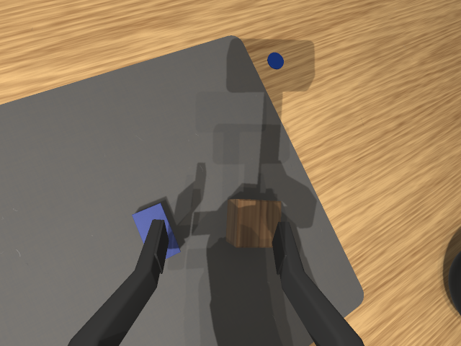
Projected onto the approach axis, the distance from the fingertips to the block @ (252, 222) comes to 0.05 m.
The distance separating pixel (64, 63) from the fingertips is 0.22 m.
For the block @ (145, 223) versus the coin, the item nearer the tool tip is the block.
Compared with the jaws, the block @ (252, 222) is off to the right.
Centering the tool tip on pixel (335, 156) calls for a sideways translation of 0.13 m to the right.
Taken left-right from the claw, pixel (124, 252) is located 0.09 m to the left.
